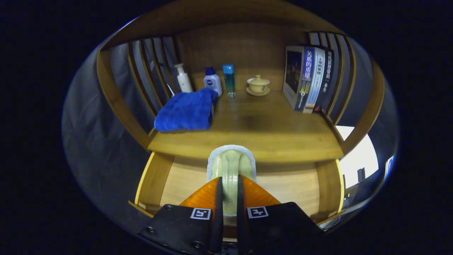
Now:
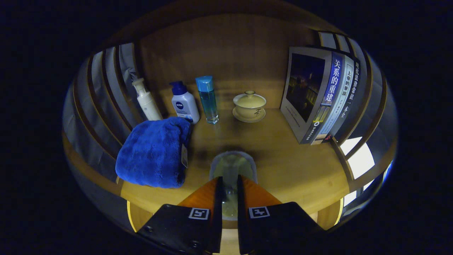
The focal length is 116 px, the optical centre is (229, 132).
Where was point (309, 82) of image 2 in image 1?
[296, 68]
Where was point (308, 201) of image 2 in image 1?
[301, 147]
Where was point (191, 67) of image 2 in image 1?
[218, 59]
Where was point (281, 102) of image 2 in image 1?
[282, 86]
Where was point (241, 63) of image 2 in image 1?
[253, 57]
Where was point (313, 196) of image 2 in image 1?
[306, 145]
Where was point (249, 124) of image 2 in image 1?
[258, 97]
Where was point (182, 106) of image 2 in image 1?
[211, 83]
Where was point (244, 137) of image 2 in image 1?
[253, 104]
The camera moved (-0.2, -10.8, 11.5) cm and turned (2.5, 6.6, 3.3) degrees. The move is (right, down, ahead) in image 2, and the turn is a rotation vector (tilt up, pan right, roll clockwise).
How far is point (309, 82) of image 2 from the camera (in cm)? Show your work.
In image 1: (296, 68)
Lens distortion: too large to triangulate
Estimated depth: about 17.2 cm
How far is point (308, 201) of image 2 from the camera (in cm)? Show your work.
In image 1: (301, 147)
Lens distortion: too large to triangulate
Estimated depth: about 13.4 cm
